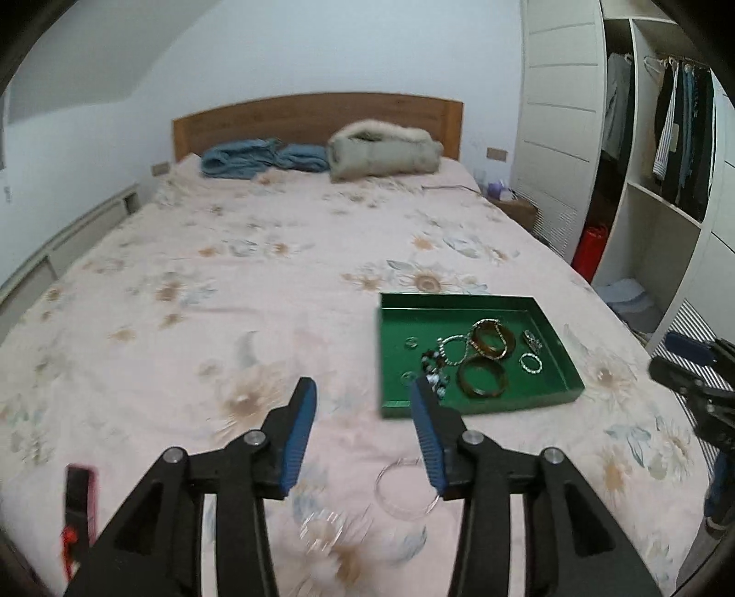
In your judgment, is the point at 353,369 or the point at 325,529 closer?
the point at 325,529

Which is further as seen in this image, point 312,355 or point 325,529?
point 312,355

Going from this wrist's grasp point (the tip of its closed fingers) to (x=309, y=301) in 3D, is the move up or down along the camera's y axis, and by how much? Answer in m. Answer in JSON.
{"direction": "up", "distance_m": 0.049}

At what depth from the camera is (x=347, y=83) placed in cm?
127.3

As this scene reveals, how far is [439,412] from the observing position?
90mm

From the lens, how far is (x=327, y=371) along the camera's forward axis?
375mm

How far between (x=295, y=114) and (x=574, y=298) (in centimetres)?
165.8

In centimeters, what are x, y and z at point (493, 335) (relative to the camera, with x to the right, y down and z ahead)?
(21.2, 4.4, 42.8)

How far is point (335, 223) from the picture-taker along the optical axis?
0.795 metres

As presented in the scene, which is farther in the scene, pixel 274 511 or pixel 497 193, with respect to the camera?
pixel 497 193

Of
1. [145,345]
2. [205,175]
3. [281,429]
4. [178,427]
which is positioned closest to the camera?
[281,429]

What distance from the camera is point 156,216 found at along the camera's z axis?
0.963m

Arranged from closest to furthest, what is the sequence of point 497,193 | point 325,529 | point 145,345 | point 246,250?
point 325,529 → point 145,345 → point 246,250 → point 497,193

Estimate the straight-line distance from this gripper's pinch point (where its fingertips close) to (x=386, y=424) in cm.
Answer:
21.1

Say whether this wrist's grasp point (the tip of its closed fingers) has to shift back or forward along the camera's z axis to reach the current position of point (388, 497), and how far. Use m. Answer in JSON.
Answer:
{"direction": "forward", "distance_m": 0.115}

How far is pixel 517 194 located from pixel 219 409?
6.910 ft

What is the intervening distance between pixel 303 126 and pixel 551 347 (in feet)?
5.453

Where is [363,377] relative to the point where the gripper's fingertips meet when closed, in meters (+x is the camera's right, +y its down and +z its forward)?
(-0.001, 0.056, 0.239)

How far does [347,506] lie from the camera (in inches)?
9.27

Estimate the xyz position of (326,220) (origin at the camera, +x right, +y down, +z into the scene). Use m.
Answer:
(-0.114, -0.270, 0.823)

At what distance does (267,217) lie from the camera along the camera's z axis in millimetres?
848

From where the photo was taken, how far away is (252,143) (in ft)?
3.920

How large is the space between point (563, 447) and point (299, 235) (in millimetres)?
739

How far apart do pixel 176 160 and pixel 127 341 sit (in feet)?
5.469

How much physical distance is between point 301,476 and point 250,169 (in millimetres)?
1389

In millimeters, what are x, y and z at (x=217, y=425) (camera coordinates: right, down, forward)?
(-181, 143, 294)

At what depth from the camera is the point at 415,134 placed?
3.933ft
